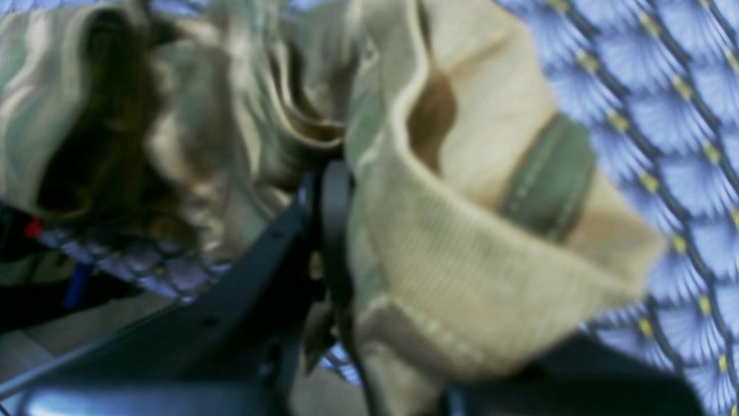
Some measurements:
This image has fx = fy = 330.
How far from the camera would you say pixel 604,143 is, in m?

0.150 meters

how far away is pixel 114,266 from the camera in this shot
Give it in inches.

9.2 inches

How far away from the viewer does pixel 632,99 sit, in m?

0.145 meters

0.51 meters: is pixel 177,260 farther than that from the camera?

no

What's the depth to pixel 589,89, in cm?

14.8 centimeters

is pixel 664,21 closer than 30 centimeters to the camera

yes

